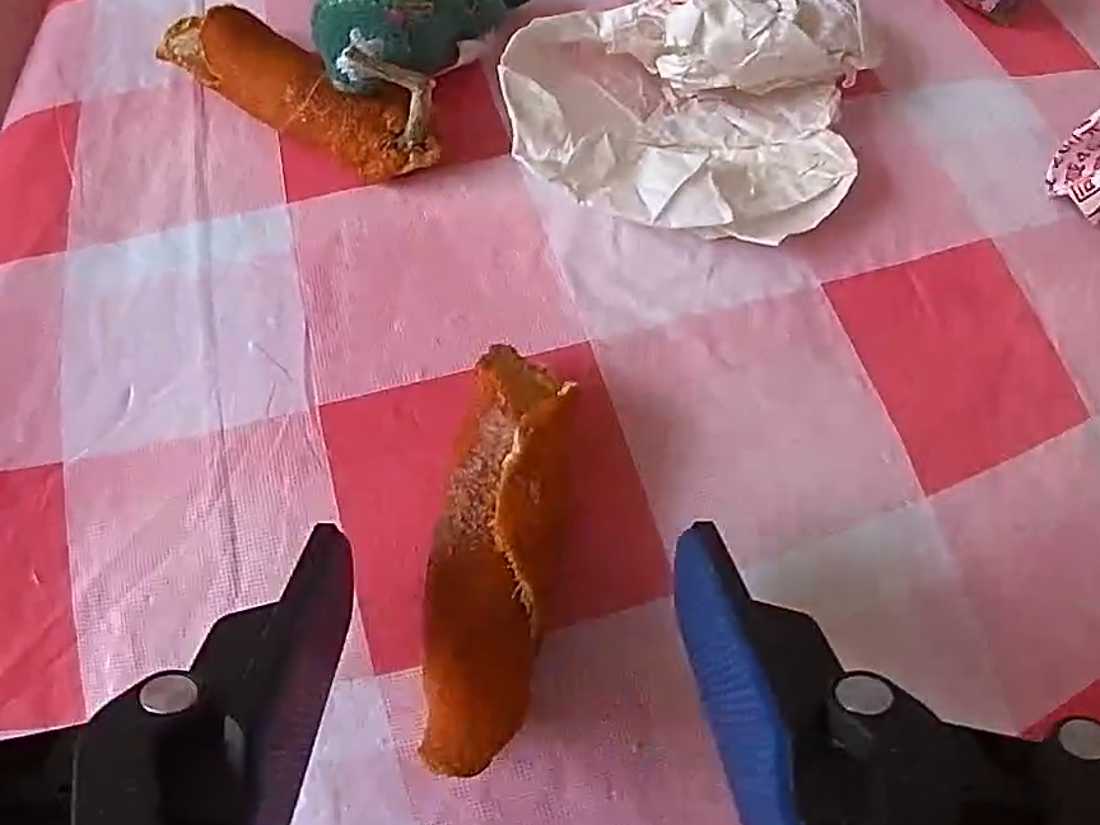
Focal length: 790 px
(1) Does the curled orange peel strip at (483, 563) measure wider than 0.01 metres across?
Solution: Yes.
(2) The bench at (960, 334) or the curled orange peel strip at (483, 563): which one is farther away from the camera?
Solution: The bench is deeper.
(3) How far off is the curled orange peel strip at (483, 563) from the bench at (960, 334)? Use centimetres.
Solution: I get 12.5 centimetres.
